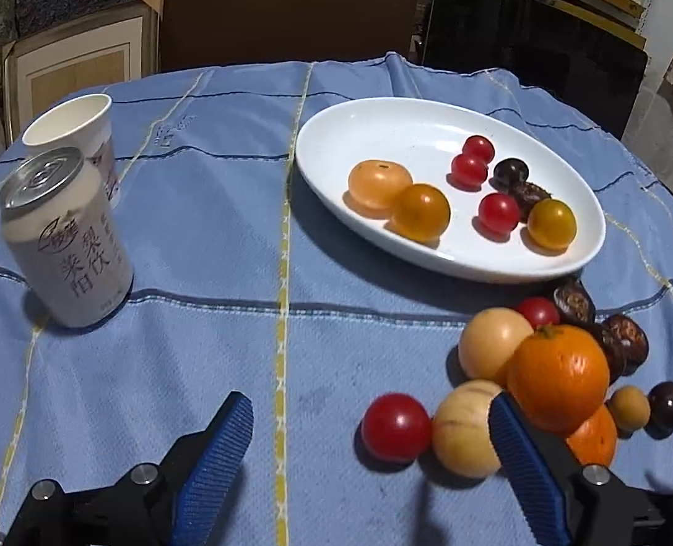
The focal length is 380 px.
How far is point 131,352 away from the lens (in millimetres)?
185

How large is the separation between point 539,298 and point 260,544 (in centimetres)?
19.6

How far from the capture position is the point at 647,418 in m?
0.152

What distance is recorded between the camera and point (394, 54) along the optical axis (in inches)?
20.98

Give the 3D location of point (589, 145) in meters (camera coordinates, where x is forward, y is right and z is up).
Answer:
(0.439, 0.358, 0.193)

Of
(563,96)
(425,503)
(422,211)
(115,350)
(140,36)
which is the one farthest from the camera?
(563,96)

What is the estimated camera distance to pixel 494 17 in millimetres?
964

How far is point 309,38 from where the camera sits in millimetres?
1073

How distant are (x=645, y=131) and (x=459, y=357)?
5.877ft

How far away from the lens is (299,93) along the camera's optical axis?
0.441 m

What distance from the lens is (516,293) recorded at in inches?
9.10

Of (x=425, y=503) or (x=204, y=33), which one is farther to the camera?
(x=204, y=33)

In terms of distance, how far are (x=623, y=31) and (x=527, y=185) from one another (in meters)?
1.523

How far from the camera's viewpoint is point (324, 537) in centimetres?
13.1

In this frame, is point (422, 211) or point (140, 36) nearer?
point (422, 211)

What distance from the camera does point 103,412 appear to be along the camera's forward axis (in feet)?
0.520

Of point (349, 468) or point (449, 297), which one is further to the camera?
point (449, 297)

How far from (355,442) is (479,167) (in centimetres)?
23.5

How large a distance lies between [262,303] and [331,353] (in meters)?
0.050

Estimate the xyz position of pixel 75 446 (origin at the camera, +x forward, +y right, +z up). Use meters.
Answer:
(0.143, -0.134, -0.082)

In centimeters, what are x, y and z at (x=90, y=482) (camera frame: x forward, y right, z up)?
(13.2, -12.0, -9.5)

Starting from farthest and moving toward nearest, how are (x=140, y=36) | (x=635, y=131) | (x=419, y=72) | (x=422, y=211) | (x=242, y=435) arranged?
1. (x=635, y=131)
2. (x=140, y=36)
3. (x=419, y=72)
4. (x=422, y=211)
5. (x=242, y=435)

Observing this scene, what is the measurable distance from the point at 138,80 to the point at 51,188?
0.470 m
